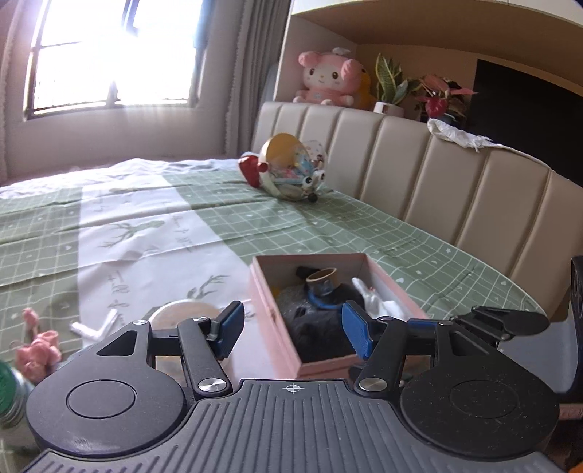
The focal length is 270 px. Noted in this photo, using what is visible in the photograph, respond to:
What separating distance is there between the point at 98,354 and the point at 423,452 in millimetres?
92

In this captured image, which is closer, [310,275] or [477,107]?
[310,275]

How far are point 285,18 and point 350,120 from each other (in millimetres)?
1621

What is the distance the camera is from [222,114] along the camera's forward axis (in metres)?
1.95

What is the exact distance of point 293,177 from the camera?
0.82m

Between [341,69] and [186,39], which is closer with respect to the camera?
[341,69]

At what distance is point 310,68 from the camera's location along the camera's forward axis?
48.59 inches

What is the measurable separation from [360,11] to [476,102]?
682 millimetres

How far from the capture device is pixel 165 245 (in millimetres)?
487

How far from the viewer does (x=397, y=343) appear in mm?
81

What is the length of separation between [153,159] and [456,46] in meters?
2.07

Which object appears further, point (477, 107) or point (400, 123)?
point (477, 107)

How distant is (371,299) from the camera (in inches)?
13.46

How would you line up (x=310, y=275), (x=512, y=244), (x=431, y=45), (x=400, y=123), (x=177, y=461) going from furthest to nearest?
(x=431, y=45) → (x=400, y=123) → (x=512, y=244) → (x=310, y=275) → (x=177, y=461)

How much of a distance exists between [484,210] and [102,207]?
3.283 feet

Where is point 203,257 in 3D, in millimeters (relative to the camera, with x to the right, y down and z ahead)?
(-160, 32, 474)

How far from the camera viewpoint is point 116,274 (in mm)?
381

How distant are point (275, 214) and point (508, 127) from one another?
40.50 inches

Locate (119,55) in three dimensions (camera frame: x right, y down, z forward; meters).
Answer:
(-1.230, -1.311, 1.299)

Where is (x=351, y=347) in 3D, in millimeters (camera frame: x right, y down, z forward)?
(62, 115, 270)

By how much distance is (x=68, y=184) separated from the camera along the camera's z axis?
70.4 centimetres

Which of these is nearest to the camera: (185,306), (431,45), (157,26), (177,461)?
(177,461)

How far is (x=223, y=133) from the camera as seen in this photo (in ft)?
6.63
